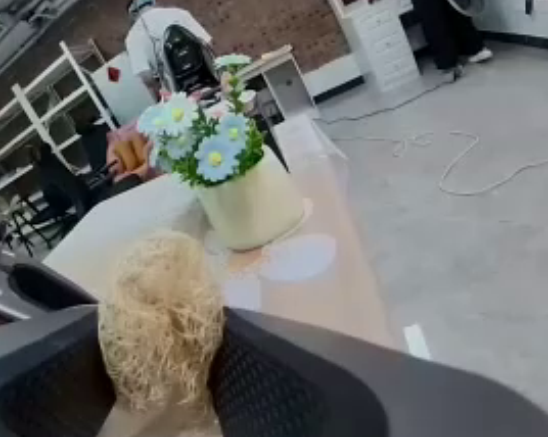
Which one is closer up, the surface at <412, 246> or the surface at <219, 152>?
The surface at <219, 152>
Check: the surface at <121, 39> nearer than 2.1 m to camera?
No
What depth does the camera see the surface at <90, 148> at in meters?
2.85 m
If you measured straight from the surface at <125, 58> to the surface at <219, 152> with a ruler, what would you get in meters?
3.15 m
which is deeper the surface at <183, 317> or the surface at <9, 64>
The surface at <9, 64>
